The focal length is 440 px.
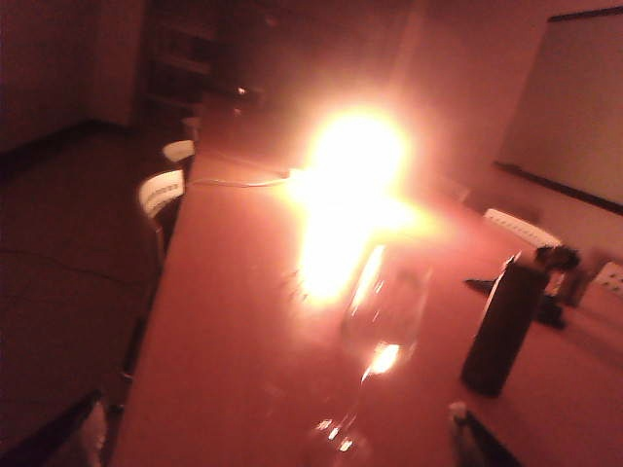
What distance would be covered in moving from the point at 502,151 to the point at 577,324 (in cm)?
176.5

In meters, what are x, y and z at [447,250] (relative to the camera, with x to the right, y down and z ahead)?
(0.382, 0.048, 1.323)

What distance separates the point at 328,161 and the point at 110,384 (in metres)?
1.32

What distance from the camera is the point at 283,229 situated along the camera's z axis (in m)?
1.14

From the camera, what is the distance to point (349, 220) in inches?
54.39

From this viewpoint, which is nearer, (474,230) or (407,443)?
(407,443)

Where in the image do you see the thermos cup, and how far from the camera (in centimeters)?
[501,326], 62.6 centimeters

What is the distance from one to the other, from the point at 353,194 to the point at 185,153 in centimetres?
67.0

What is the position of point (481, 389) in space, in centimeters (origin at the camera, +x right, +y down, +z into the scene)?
(23.8, 22.9, 65.5)

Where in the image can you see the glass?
[384,311]

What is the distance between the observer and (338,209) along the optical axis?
58.34 inches

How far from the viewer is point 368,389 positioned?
59.7cm

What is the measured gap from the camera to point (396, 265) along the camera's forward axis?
1.10m

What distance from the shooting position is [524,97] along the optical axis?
2482 millimetres

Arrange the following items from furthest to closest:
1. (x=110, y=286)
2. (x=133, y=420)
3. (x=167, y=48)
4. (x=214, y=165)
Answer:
(x=167, y=48) → (x=110, y=286) → (x=214, y=165) → (x=133, y=420)

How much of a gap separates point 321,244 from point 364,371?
50.4cm

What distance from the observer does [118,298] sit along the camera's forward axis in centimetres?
222.0

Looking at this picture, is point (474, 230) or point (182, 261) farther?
point (474, 230)

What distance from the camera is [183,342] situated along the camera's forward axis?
59.3 cm
